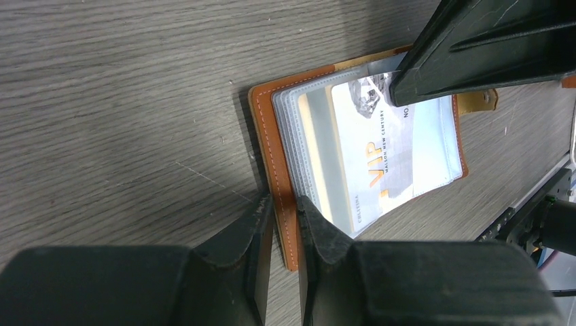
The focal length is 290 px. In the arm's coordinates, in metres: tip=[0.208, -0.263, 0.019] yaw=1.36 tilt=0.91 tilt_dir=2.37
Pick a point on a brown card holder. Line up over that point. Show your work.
Brown card holder: pixel (479, 101)
Going straight down, the gripper lands at: (283, 200)
Gap right in the picture: about 0.150 m
Gap up in the picture: about 0.054 m
Picture right, in the arm's axes = (cos(yaw), sin(yaw)) = (cos(1.36), sin(1.36)) = (0.209, 0.978)
Picture up, in the arm's axes = (-sin(yaw), cos(yaw)) = (-0.978, 0.209)
Move = gap right * picture right + gap up * picture up = 0.150 * (0.209, 0.978) + 0.054 * (-0.978, 0.209) = (-0.021, 0.158) m
Target = tip + move = (0.208, -0.263) + (-0.021, 0.158) = (0.187, -0.105) m
Distance to move = sqrt((-0.021)^2 + 0.158^2) = 0.159 m
Already lined up (within 0.02 m)? 0.159 >= 0.02, so no
